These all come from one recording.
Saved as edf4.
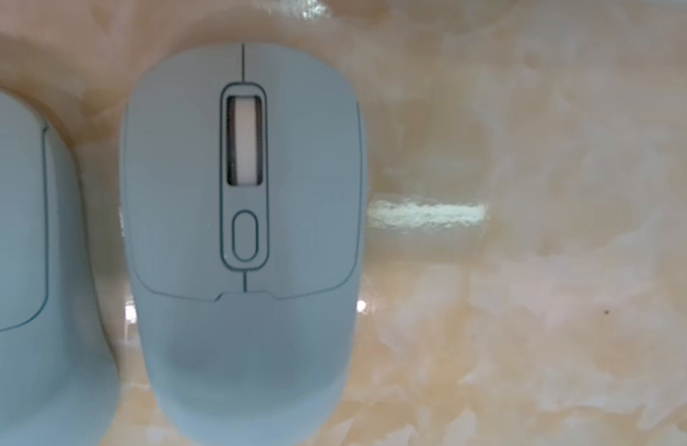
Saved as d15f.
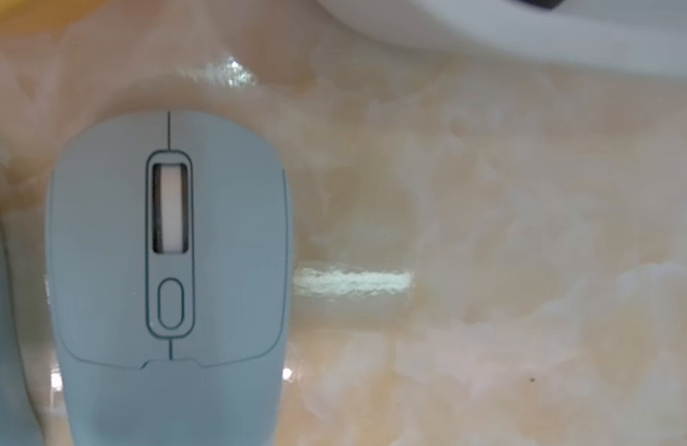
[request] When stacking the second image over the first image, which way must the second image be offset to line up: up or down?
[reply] up
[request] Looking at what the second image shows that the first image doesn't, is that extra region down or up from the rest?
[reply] up
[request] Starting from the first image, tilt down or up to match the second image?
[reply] up
